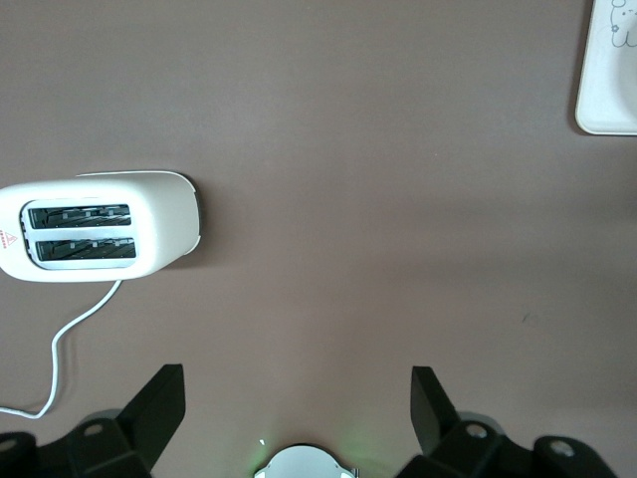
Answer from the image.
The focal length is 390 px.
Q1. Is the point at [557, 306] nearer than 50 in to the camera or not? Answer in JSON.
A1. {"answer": true}

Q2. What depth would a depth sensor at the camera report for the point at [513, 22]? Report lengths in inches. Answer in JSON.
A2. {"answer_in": 21.5}

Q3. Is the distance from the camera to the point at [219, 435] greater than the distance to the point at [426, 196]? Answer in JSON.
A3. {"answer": true}

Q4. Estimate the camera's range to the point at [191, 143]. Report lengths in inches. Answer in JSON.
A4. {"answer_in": 23.5}

